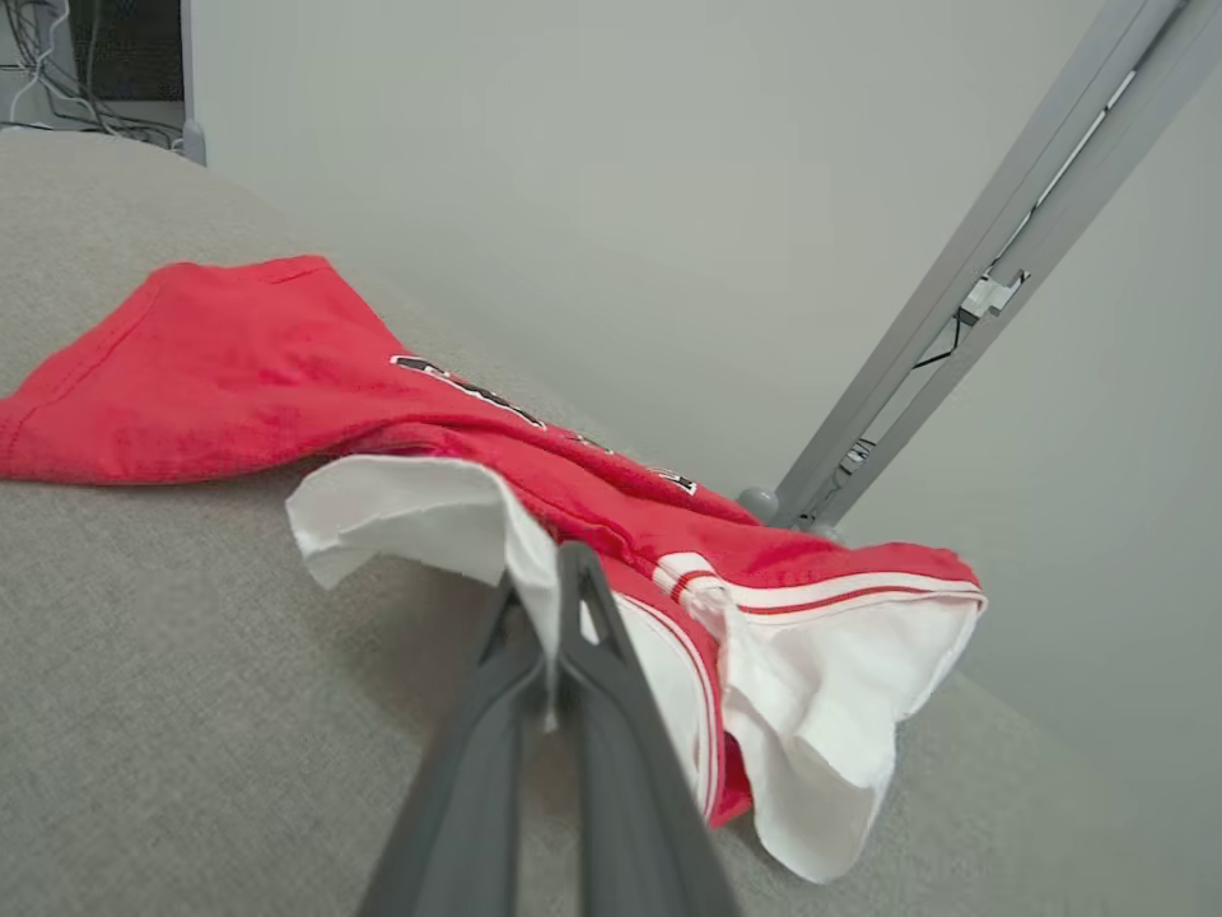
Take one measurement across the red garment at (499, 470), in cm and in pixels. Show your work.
True size ~ 35.3 cm
Edge pixels: (71, 344), (918, 594)
Size in pixels = sqrt((918 - 71)**2 + (594 - 344)**2) = 883 px
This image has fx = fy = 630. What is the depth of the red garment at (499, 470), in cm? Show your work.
Depth = focal length * true size / size in pixels = 630 * 35.3 / 883 = 25.2 cm
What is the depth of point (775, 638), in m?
0.212
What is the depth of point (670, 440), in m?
0.670
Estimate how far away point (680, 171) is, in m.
0.560
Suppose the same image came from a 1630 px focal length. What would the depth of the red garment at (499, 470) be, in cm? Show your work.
Depth = focal length * true size / size in pixels = 1630 * 35.3 / 883 = 65.2 cm
